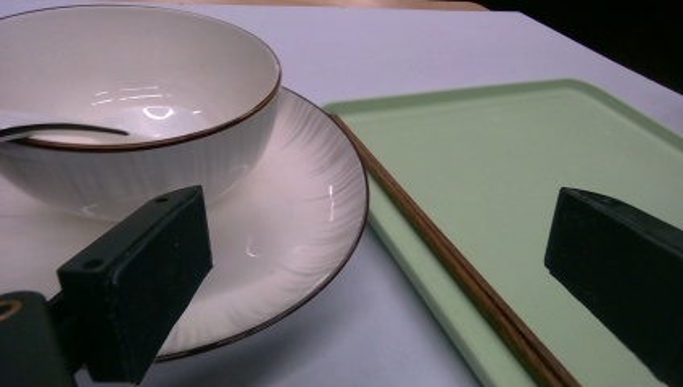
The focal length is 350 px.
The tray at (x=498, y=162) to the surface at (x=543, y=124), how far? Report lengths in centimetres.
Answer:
10.0 centimeters.
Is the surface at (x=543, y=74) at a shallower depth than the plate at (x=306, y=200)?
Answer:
No.
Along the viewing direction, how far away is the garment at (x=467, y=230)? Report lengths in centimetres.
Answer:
No garment in view.
